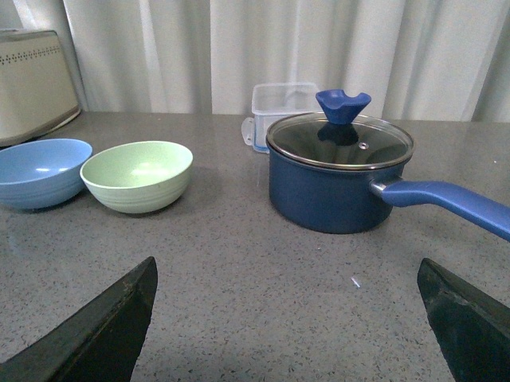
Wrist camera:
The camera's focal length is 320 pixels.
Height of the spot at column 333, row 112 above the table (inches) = 4.9
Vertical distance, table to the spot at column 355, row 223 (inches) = 0.7
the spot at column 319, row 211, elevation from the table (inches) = 1.2
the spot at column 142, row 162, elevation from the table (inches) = 1.2
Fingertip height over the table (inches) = 6.0
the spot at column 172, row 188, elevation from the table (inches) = 1.6
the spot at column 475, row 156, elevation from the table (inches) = 0.0
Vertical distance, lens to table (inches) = 8.8
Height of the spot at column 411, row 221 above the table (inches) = 0.0
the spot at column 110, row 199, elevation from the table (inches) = 1.5
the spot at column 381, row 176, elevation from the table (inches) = 3.1
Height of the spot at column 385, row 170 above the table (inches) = 3.3
